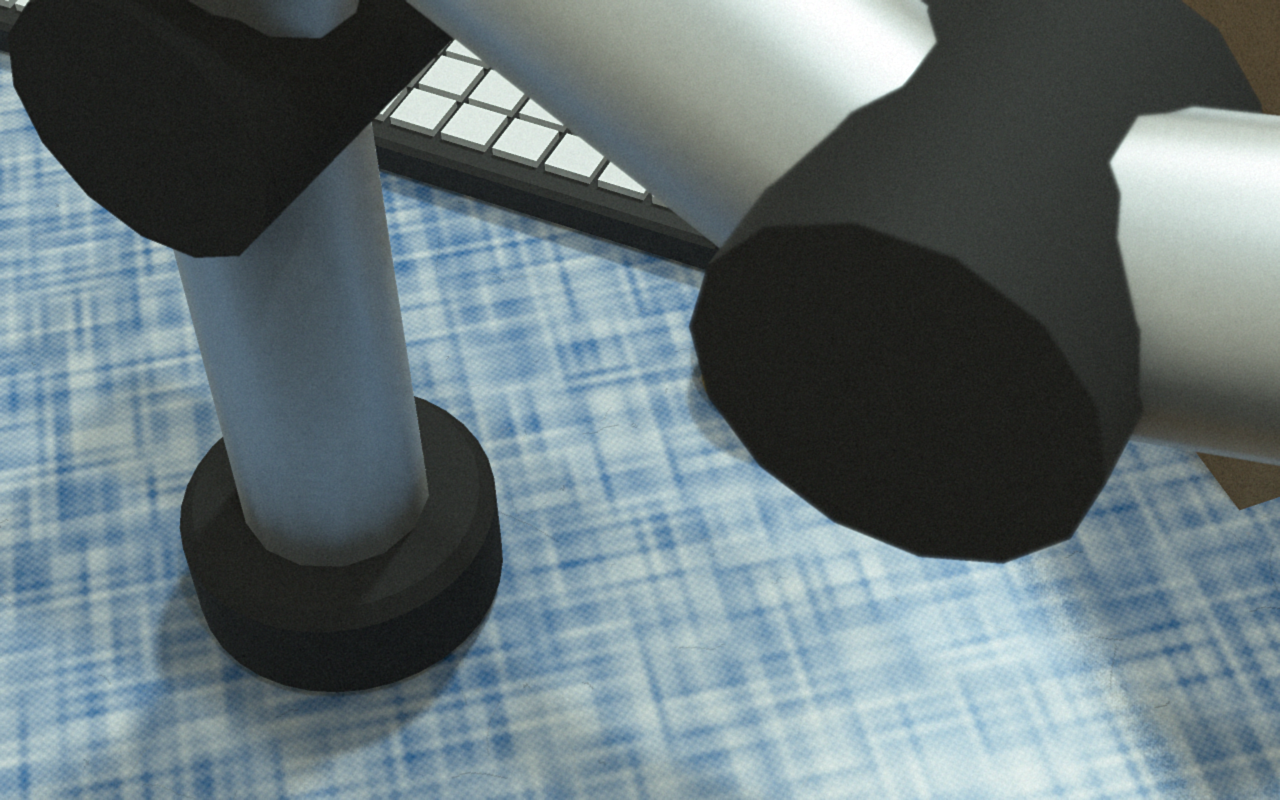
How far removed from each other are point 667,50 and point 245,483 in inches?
9.50

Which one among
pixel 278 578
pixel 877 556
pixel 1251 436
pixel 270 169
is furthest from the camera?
pixel 877 556

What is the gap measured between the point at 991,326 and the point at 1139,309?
2.3 cm

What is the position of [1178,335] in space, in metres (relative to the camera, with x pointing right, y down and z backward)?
(0.072, -0.009, -0.270)

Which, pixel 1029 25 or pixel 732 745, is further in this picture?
pixel 732 745

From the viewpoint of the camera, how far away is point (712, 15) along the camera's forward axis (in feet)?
0.97

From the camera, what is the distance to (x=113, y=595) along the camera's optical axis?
21.82 inches

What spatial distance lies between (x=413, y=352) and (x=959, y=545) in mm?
339

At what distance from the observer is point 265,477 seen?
19.42 inches

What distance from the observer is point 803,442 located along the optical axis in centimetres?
29.9

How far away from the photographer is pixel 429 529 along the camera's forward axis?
20.59 inches

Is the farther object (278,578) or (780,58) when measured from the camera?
(278,578)

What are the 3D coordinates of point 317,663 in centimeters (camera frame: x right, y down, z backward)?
(-8.3, 6.8, -51.7)

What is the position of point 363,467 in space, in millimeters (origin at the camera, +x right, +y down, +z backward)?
(-68, 16, -492)

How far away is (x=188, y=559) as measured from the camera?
52.3 cm

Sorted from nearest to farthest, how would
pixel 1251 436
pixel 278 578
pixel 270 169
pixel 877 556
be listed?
pixel 1251 436 < pixel 270 169 < pixel 278 578 < pixel 877 556

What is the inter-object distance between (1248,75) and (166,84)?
26.9 centimetres

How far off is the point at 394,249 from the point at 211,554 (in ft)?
0.51

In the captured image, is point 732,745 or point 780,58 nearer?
point 780,58

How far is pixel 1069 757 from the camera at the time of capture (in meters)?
0.51

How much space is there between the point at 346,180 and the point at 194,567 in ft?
0.45

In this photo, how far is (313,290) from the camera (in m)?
0.44

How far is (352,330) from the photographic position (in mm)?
460
